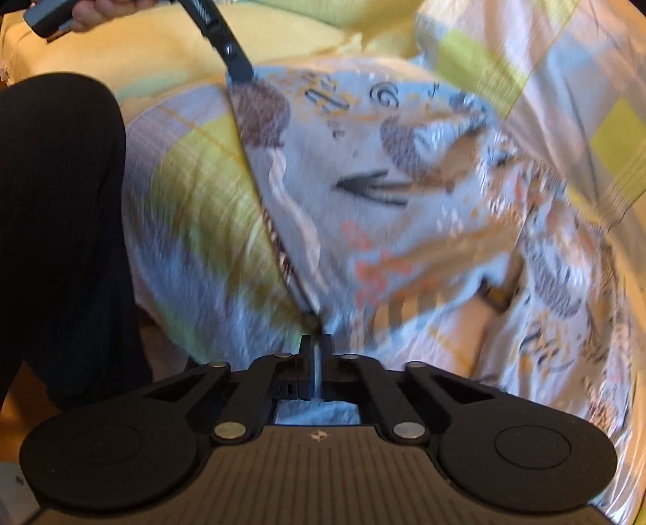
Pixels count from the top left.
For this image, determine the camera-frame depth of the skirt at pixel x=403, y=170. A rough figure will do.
Approx. 21 centimeters
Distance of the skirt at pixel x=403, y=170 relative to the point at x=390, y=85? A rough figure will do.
Approx. 13 centimeters
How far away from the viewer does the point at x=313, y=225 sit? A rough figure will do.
Approx. 18 centimeters
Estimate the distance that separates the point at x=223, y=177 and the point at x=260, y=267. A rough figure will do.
Approx. 7 centimeters
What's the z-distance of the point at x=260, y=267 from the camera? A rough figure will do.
Approx. 18 centimeters
